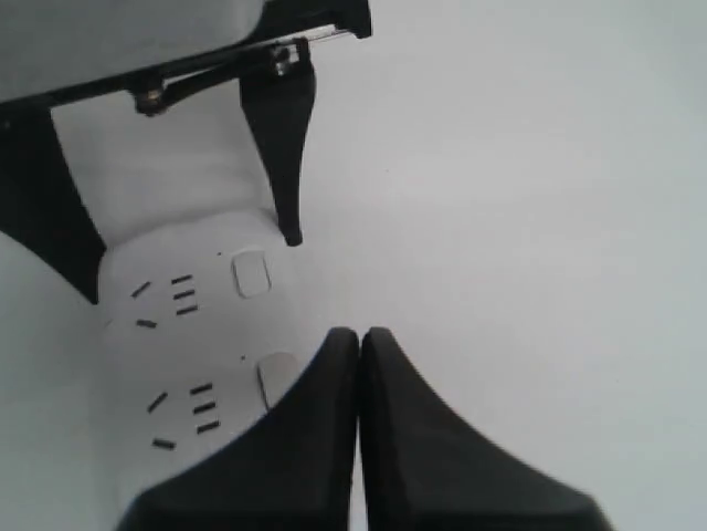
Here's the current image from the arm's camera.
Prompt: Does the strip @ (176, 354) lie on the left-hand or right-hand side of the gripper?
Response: left

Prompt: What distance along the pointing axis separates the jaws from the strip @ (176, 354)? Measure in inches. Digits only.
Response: 2.5

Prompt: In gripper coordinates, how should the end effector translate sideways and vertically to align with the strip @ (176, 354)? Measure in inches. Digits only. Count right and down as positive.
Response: -2.4, 1.2

